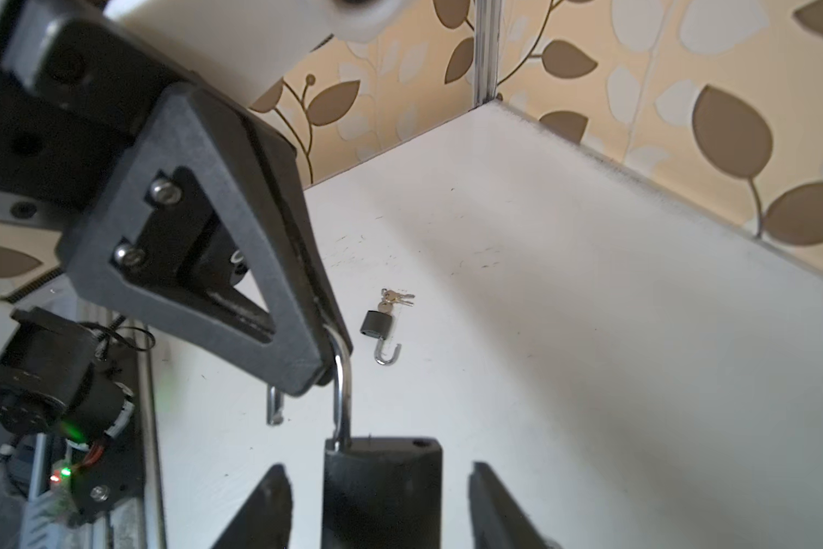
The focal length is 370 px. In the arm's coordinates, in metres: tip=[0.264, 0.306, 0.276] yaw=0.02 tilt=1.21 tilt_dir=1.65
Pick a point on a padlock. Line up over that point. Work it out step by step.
Padlock: pixel (380, 505)
Where the gripper would land: (377, 484)
Gap right in the image ≈ 0.002 m
Gap up in the image ≈ -0.007 m
Image right, in the arm's axes = (cos(yaw), sin(yaw)) = (cos(0.02), sin(0.02)) = (1.000, 0.020)
Image up, in the arm's axes = (-sin(yaw), cos(yaw)) = (-0.020, 1.000)
Move = gap right × image right + gap up × image up = 0.002 × (1.000, 0.020) + (-0.007) × (-0.020, 1.000) = (0.002, -0.007) m
New position = tip + move = (0.264, 0.306) + (0.002, -0.007) = (0.266, 0.299) m
Distance to move = √(0.002² + (-0.007)²) = 0.007 m
Lined up already (within 0.02 m)? 0.007 < 0.02, so yes
